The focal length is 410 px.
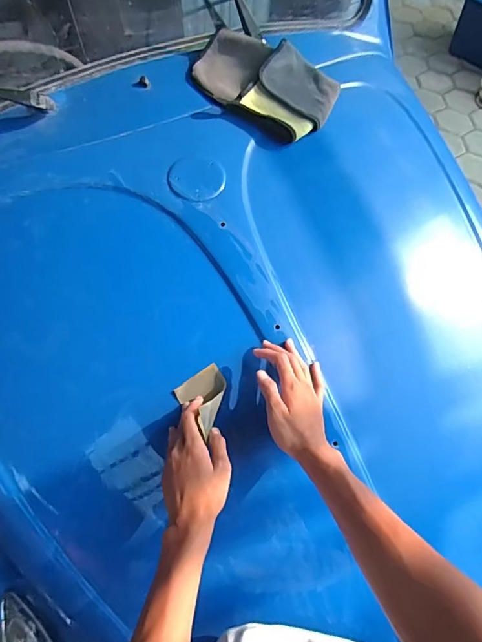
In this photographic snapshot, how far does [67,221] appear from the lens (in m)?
0.637

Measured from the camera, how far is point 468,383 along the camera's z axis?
66.7 centimetres

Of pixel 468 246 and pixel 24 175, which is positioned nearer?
pixel 24 175

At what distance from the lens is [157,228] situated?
2.053 ft

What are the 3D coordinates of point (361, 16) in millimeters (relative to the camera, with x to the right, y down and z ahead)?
(251, -636, 853)

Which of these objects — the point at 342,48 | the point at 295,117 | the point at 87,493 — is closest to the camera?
the point at 87,493

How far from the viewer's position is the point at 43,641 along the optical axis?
0.565 metres

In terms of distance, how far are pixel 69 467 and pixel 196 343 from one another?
244 mm

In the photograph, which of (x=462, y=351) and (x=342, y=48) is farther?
(x=342, y=48)

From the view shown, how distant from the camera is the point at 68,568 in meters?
0.548

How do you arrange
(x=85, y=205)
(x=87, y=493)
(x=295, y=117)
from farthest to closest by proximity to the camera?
(x=295, y=117), (x=85, y=205), (x=87, y=493)

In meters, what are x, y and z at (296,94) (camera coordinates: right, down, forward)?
(0.100, -0.405, 0.731)

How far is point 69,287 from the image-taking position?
61.1cm

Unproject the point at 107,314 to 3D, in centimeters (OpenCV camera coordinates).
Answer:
(-19.6, -1.0, 60.1)

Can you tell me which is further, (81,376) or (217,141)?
(217,141)

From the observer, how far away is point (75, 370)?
0.591m

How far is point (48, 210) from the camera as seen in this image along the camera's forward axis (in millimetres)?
644

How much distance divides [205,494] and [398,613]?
8.52 inches

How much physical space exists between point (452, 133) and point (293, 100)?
1.790 metres

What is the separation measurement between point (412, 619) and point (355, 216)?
1.847 ft

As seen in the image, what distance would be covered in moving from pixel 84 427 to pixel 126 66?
2.033 ft

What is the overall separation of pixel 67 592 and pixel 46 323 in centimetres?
38.0

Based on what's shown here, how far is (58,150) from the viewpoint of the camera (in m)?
0.668
